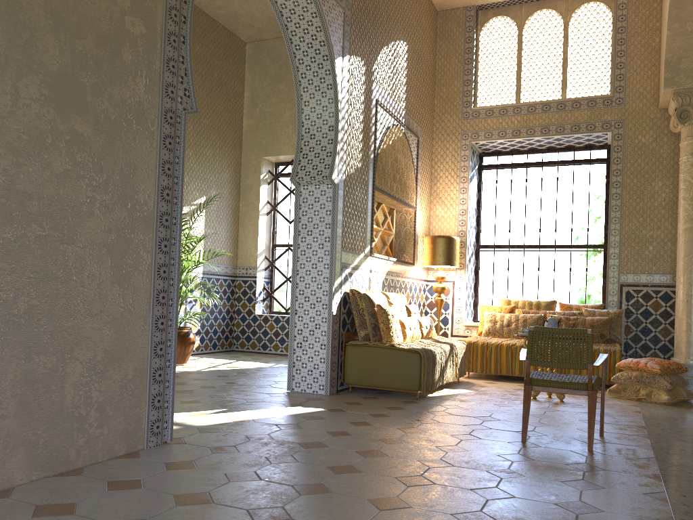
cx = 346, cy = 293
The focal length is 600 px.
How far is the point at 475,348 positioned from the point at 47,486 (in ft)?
28.5

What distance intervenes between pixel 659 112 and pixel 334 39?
22.6 ft

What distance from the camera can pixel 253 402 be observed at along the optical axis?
7970 mm

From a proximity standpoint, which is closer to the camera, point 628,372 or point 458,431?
point 458,431

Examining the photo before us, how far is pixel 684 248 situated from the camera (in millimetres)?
10613

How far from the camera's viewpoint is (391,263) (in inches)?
439

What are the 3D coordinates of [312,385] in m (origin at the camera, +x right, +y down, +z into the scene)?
(-0.51, 1.36, 8.87)

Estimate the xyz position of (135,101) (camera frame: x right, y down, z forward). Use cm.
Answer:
(-180, -164, 511)

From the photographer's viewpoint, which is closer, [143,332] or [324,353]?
[143,332]

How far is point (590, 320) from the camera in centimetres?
1133

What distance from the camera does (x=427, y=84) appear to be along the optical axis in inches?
508

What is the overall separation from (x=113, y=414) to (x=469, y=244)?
9.70 metres

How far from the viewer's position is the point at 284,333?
14.8 meters

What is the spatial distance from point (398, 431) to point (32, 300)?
3.85 meters

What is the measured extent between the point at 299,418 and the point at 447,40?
389 inches

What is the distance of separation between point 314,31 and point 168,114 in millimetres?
3774

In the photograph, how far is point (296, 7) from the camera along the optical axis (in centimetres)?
823

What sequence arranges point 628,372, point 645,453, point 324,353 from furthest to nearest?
point 628,372 → point 324,353 → point 645,453

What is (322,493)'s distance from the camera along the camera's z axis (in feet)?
14.1

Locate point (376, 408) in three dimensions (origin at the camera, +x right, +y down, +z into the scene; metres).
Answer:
(0.40, 1.51, 7.86)

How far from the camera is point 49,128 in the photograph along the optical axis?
4.34 meters

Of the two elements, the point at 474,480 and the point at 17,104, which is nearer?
the point at 17,104

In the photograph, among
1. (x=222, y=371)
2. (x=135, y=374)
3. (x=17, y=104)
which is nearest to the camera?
(x=17, y=104)
